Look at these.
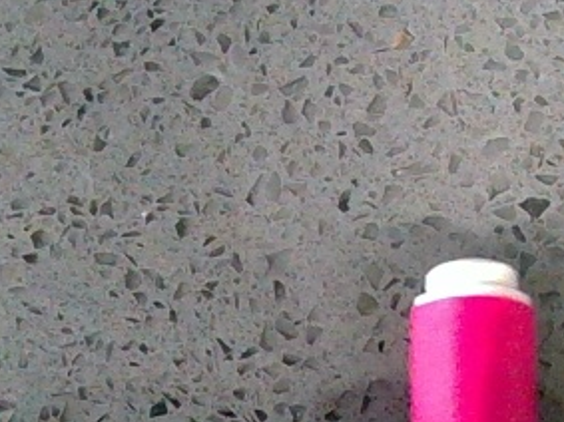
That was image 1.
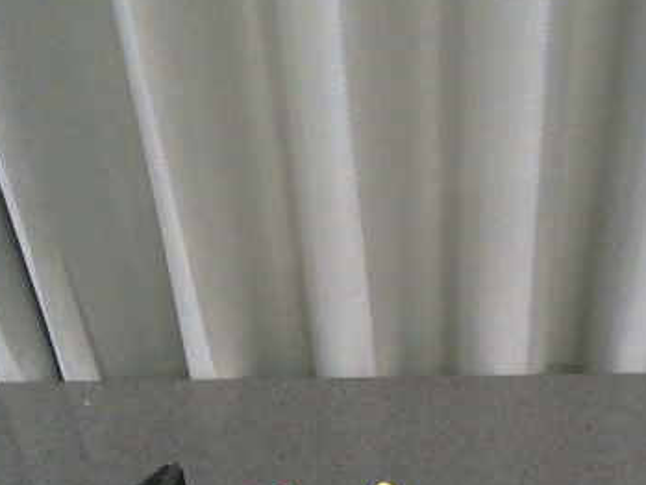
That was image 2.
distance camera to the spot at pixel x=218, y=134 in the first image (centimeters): 11.9
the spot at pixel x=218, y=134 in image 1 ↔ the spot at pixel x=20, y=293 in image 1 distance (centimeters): 3.6
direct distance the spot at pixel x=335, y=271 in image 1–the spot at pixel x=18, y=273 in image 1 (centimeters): 4.5
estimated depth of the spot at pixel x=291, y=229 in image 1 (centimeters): 11.2
